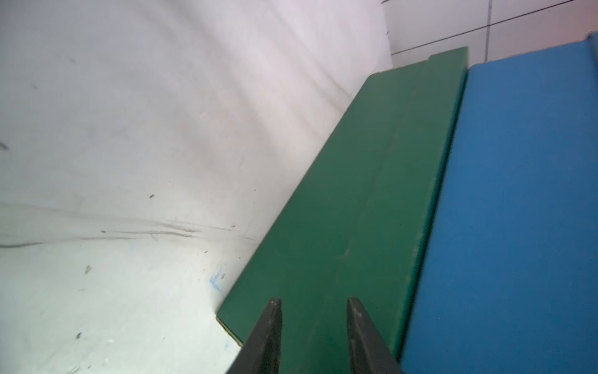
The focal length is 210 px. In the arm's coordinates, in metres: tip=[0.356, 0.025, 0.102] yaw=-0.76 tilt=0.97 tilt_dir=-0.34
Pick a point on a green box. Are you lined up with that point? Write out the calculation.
Green box: at (355, 194)
Spot straight below the gripper: (210, 255)
Error right in the picture ≈ 0.086 m
Error up in the picture ≈ 0.035 m
Picture right, in the arm's axes = (cos(yaw), sin(yaw)) = (cos(-0.76), sin(-0.76)) = (0.725, -0.689)
Picture up, in the arm's axes = (-sin(yaw), cos(yaw)) = (0.689, 0.725)
Move = error right × picture right + error up × picture up = 0.086 × (0.725, -0.689) + 0.035 × (0.689, 0.725) = (0.086, -0.034) m
Goal = tip + move = (0.356, 0.025) + (0.086, -0.034) = (0.442, -0.009) m
Distance to move = √(0.086² + (-0.034)²) = 0.092 m
Lined up (within 0.02 m)? 0.092 ≥ 0.02, so no
